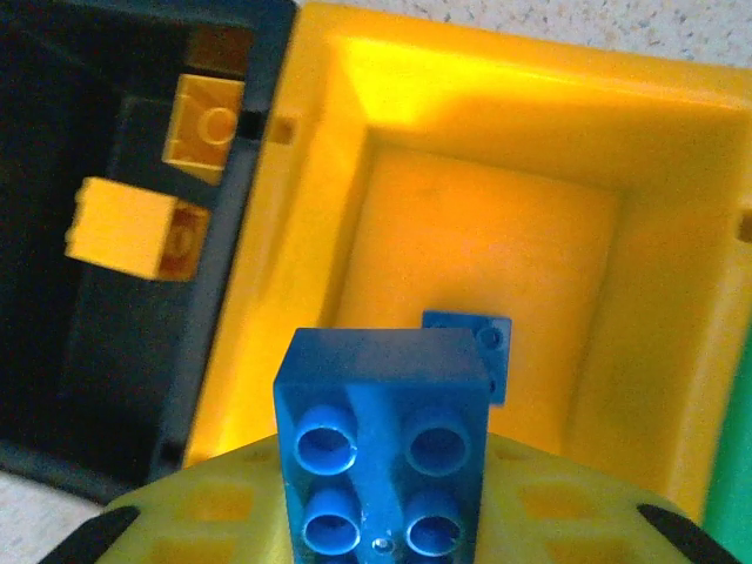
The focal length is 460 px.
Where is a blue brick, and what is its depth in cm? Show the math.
Position in the image: (382, 410)
Edges: (280, 446), (484, 446)
Span in pixels = 484 - 280 = 204 px
Actual span ~ 3.0 cm
Distance from the camera = focal length * actual span / span in pixels = 460 * 3.0 / 204 = 6.8 cm
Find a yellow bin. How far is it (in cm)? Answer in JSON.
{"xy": [559, 188], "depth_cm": 17.7}
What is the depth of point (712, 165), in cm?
11.2
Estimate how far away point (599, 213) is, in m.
0.175
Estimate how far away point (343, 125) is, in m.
0.139
